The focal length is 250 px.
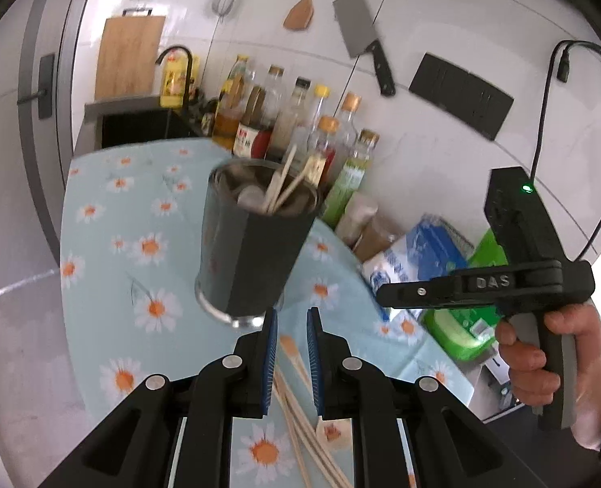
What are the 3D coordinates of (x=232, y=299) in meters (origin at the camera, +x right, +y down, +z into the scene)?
(-0.072, 0.060, 0.255)

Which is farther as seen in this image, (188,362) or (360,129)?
(360,129)

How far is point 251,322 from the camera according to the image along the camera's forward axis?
28.9 cm

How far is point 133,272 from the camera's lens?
10.99 inches

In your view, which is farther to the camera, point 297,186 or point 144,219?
point 144,219

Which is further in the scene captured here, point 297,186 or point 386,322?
point 386,322

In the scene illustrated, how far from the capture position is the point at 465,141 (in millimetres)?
316

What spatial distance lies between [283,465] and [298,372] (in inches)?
4.49

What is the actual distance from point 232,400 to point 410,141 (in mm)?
456

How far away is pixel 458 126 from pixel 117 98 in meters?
1.13

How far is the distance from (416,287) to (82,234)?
17.59 inches

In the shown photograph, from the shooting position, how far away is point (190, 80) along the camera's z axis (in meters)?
0.81

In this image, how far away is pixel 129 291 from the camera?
25.9cm

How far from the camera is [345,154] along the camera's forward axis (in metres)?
0.44

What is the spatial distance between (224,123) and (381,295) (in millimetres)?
623

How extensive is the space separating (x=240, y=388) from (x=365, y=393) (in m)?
0.04

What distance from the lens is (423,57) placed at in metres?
0.31

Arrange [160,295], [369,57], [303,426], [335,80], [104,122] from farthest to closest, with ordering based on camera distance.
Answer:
[104,122], [335,80], [369,57], [160,295], [303,426]

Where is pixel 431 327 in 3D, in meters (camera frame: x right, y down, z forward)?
(0.232, 0.144, 0.380)

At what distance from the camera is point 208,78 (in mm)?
845

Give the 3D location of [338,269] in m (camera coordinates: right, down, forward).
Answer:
(0.064, 0.043, 0.420)

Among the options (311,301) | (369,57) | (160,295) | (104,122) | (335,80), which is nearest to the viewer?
(160,295)

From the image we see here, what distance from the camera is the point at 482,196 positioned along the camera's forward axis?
12.57 inches
